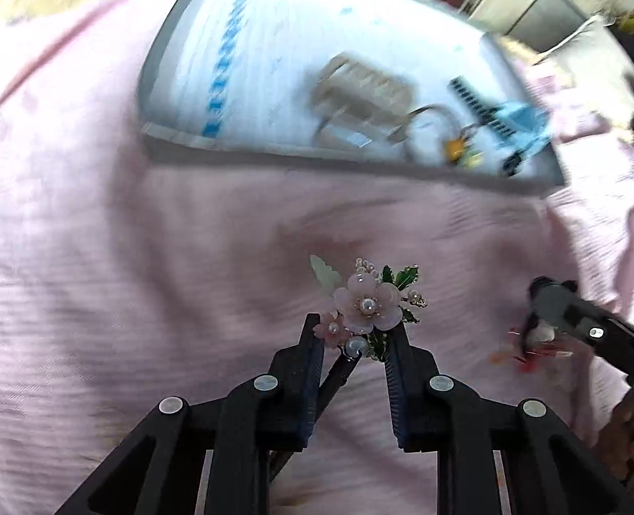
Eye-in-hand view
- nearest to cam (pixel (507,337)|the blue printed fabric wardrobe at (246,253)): no blue printed fabric wardrobe visible
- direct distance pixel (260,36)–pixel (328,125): 11 centimetres
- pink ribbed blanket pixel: (155,266)
